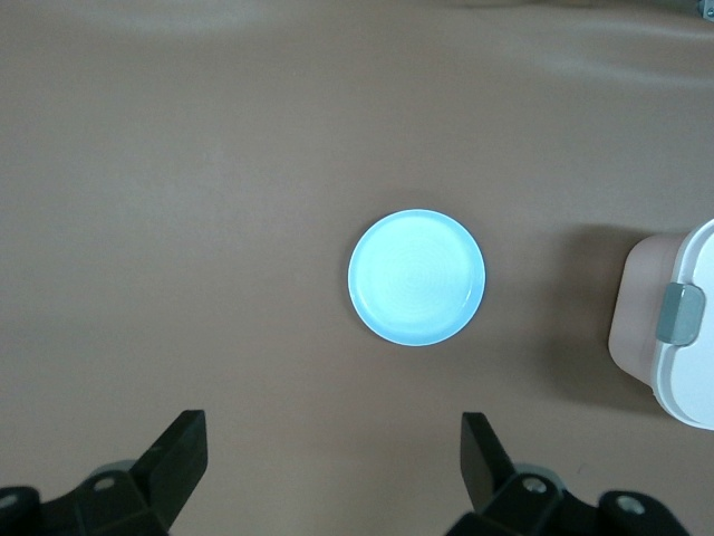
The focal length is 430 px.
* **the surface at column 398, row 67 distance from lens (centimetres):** 58.6
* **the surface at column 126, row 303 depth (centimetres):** 60.4
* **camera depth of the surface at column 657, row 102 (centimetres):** 59.4
